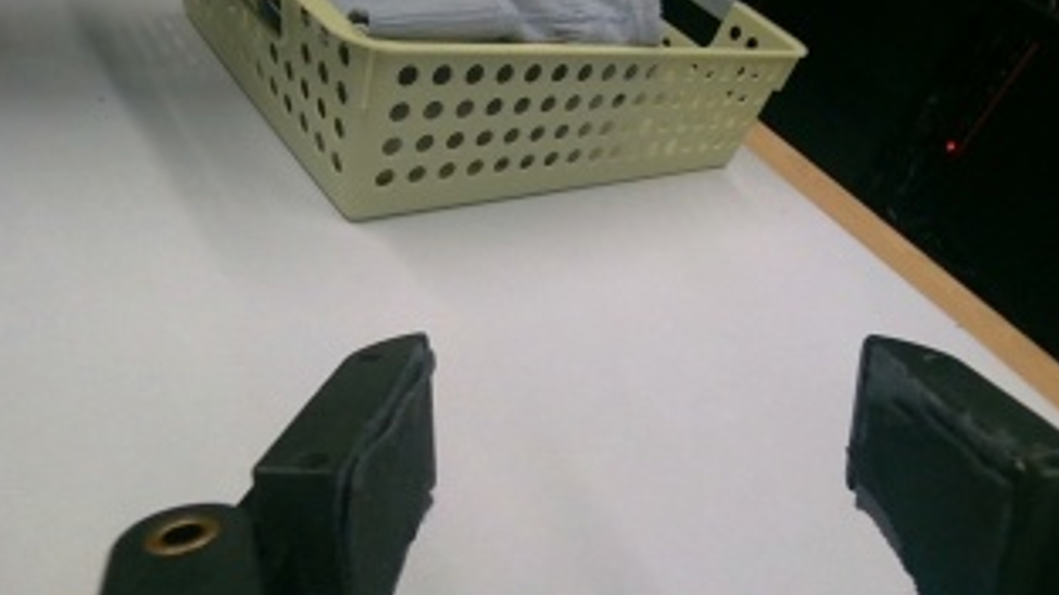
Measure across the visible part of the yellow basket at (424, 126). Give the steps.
Real span ≈ 29.2 cm
Edge pixels: (233, 74), (770, 94)
Span in pixels = √((770 - 233)² + (94 - 74)²) = 537 px
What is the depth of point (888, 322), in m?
0.398
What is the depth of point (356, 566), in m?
0.070
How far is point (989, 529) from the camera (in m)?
0.072
